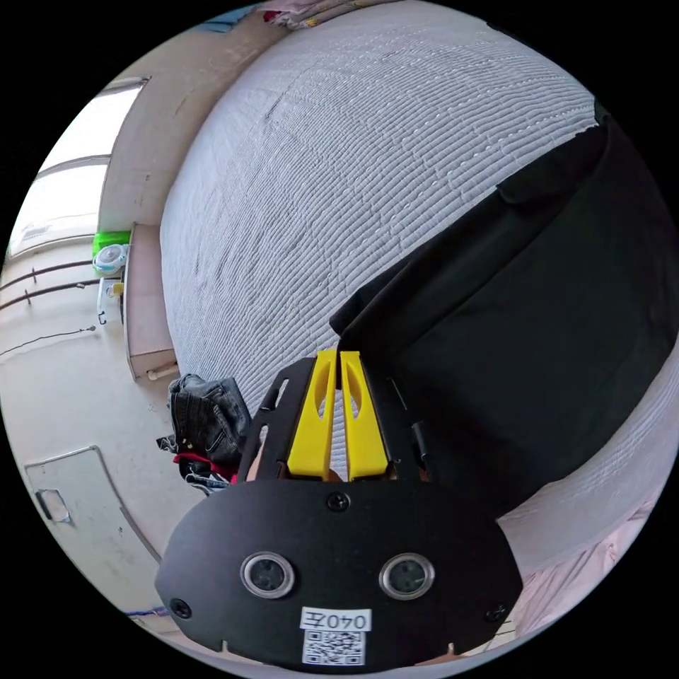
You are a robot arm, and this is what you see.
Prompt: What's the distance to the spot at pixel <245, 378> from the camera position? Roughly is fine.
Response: Roughly 40 centimeters from the viewpoint.

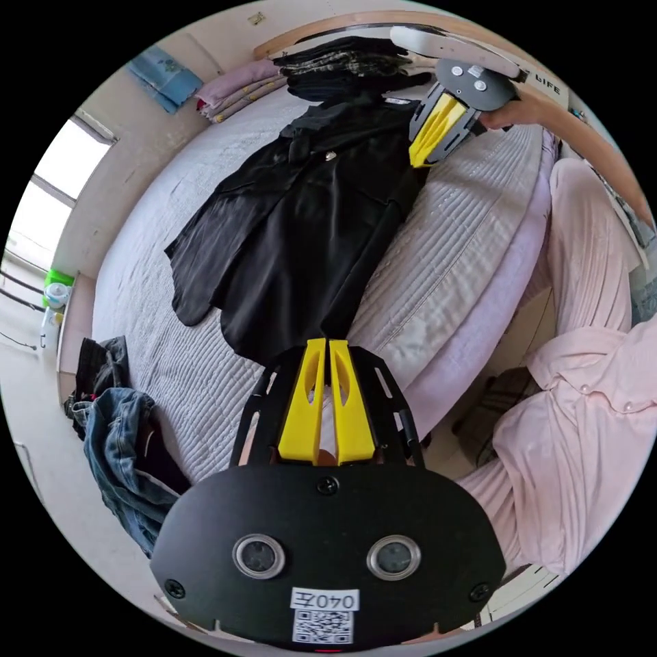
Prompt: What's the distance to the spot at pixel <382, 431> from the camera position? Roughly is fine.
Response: Roughly 7 centimeters from the viewpoint.

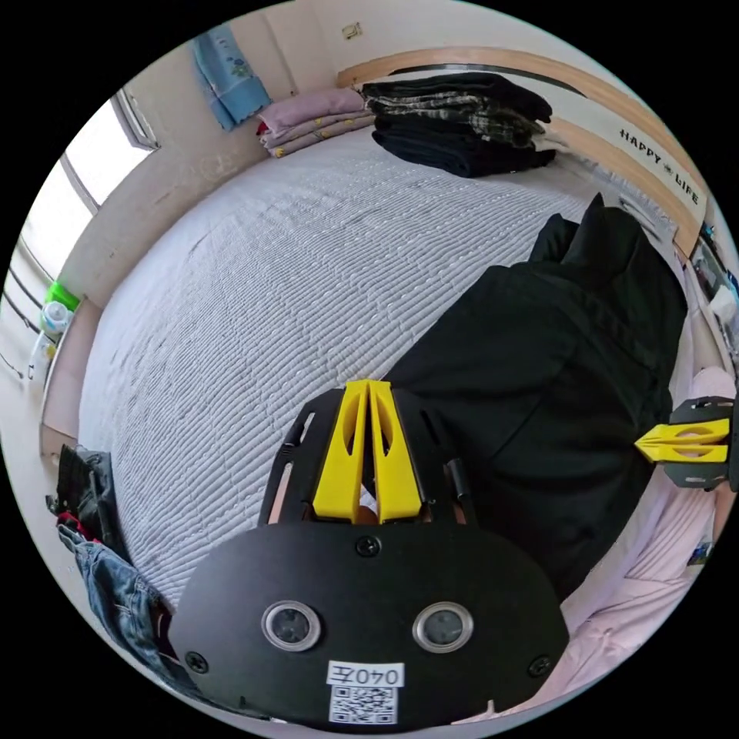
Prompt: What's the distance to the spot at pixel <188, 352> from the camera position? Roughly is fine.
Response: Roughly 28 centimeters from the viewpoint.

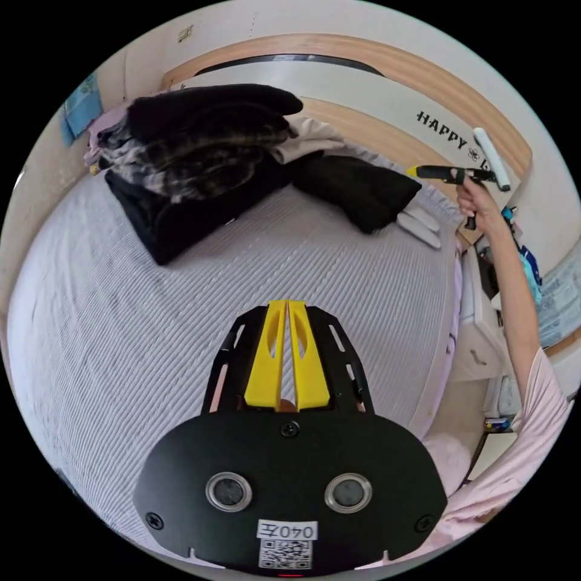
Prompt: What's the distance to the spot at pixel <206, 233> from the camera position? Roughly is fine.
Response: Roughly 25 centimeters from the viewpoint.

